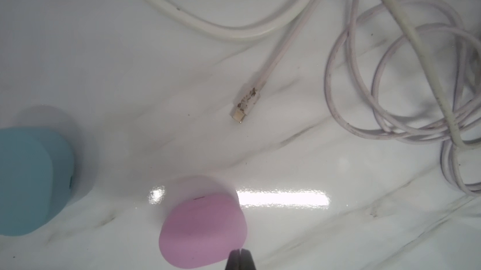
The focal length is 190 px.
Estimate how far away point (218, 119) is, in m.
0.14
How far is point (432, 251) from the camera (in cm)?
19.6
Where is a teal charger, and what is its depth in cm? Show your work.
Pixel: (21, 160)
Opposite edges: (20, 127), (20, 235)
Apparent size = 235 - 127 = 108 px
Actual size ≈ 5.9 cm
Distance = focal length × actual size / apparent size = 190 × 5.9 / 108 = 10.4 cm
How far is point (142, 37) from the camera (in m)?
0.12
